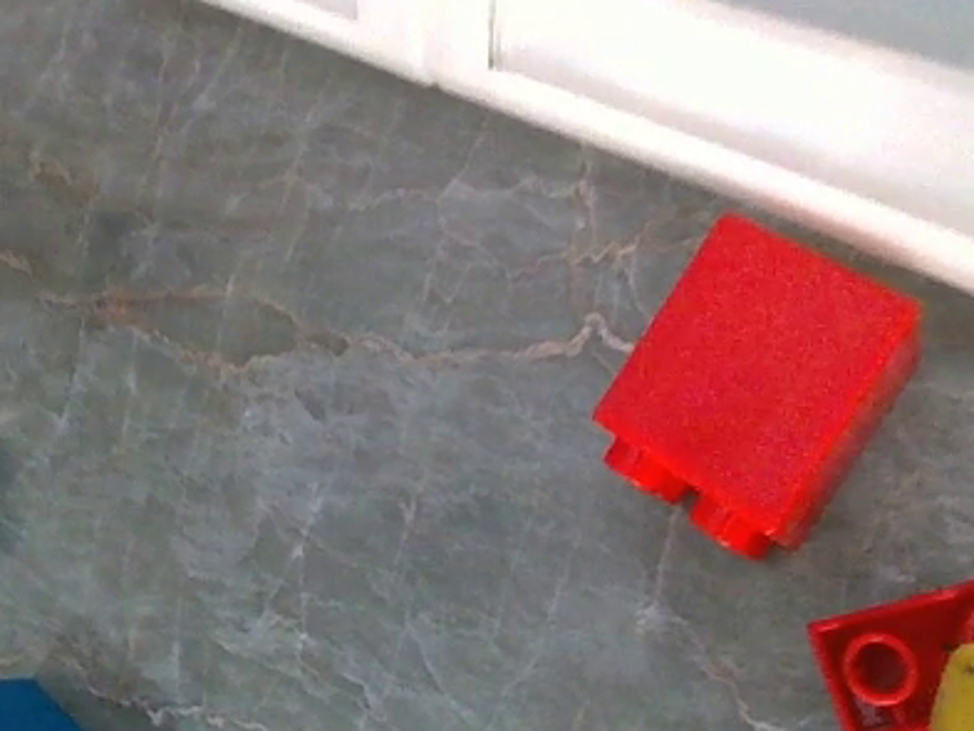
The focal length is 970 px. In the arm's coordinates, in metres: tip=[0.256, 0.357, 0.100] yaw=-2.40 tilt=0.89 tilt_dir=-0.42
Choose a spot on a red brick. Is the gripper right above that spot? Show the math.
Red brick: at (759, 382)
Where the gripper would land: (664, 682)
Error right in the picture ~ 0.025 m
Error up in the picture ~ 0.041 m
Picture right, in the arm's axes = (cos(yaw), sin(yaw)) = (cos(-2.40), sin(-2.40)) = (-0.737, -0.675)
Picture up, in the arm's axes = (-sin(yaw), cos(yaw)) = (0.675, -0.737)
Move = error right * picture right + error up * picture up = 0.025 * (-0.737, -0.675) + 0.041 * (0.675, -0.737) = (0.009, -0.047) m
Goal = tip + move = (0.256, 0.357) + (0.009, -0.047) = (0.265, 0.310) m
Length of the move = sqrt(0.009**2 + (-0.047)**2) = 0.048 m
Lined up (within 0.02 m)? 0.048 >= 0.02, so no
